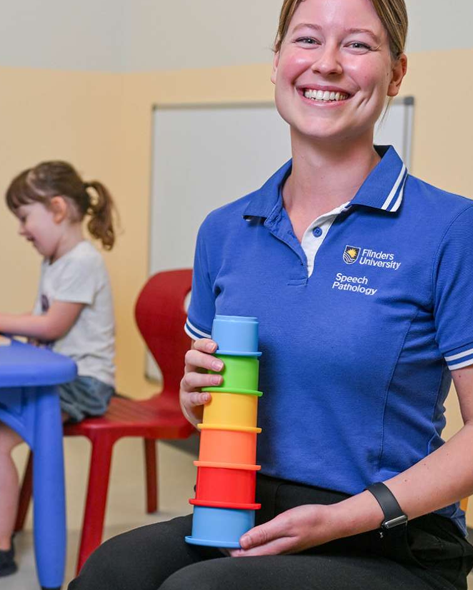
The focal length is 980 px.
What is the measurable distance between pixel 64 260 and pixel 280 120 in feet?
2.89

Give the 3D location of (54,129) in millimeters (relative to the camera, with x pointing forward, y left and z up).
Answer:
(3851, 716, 649)

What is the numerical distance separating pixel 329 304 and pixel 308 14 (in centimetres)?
41

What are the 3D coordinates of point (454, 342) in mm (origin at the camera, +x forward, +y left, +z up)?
(1216, -270, -58)

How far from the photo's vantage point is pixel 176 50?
3.63 meters

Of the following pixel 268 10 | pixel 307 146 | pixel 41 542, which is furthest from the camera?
pixel 268 10

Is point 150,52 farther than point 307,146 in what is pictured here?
Yes

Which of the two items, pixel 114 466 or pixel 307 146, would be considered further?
pixel 114 466

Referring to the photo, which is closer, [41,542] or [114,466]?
[41,542]

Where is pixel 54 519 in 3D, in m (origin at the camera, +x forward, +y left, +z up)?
(2.26, 0.42, -0.51)

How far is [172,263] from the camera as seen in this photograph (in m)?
3.62

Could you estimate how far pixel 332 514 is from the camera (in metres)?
1.19

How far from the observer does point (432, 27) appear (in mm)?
2597

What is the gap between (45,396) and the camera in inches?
87.9

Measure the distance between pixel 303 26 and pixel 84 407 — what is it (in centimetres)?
141

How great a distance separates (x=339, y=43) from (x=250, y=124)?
74.2 inches

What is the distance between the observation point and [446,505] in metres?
1.24

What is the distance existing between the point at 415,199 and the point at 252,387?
0.34m

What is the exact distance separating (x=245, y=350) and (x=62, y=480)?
1160 mm

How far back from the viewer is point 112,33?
3.93m

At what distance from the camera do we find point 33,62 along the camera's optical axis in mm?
3782

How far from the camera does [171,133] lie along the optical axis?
3.63m

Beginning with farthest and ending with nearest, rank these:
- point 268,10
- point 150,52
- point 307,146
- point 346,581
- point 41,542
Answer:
point 150,52
point 268,10
point 41,542
point 307,146
point 346,581
